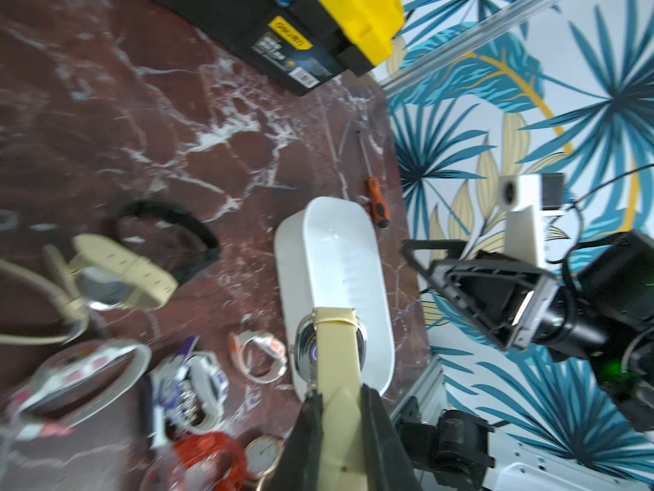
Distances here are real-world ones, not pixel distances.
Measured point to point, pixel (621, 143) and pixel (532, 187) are 0.521 m apart.
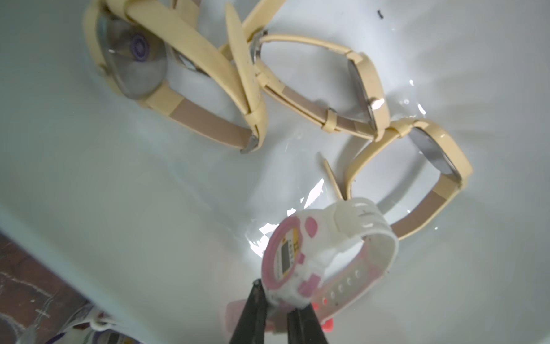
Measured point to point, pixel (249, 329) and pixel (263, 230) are 0.065 m apart.
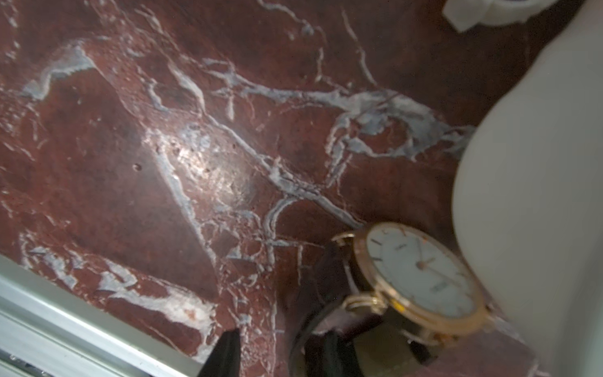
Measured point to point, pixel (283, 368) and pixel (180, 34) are 0.135 m apart.
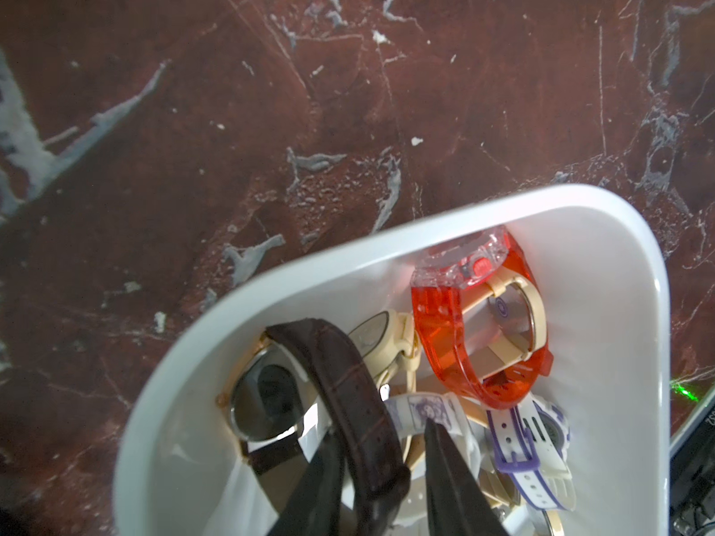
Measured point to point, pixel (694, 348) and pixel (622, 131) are 0.177 m apart.
